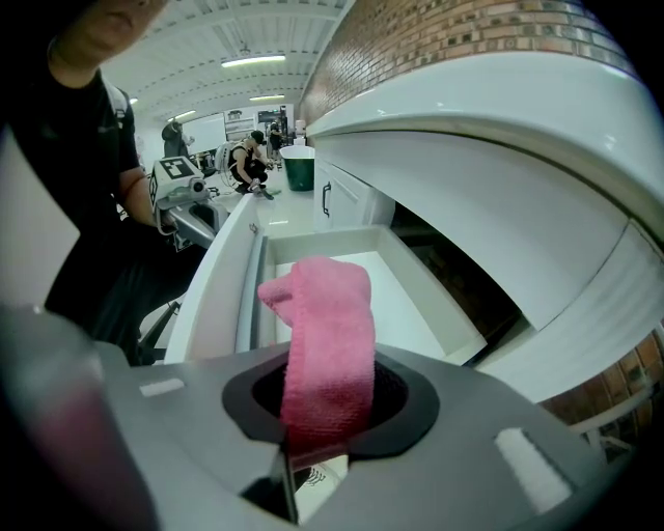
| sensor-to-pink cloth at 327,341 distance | 7 cm |
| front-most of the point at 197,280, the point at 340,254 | The point at 197,280 |
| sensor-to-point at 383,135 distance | 18 cm |
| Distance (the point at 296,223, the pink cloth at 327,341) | 168 cm |
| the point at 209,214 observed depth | 22 cm |
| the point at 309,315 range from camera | 8 cm |
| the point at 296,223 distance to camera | 163 cm |
